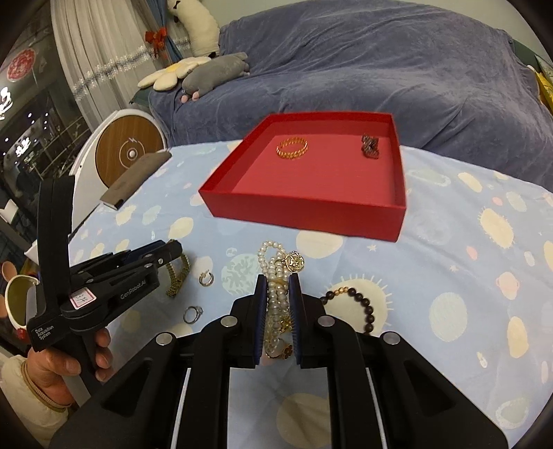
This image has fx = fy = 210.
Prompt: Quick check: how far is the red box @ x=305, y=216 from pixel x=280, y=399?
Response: 178 mm or so.

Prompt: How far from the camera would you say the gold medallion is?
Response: Somewhere near 141 mm.

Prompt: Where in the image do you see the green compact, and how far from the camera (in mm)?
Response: I can't see the green compact here.

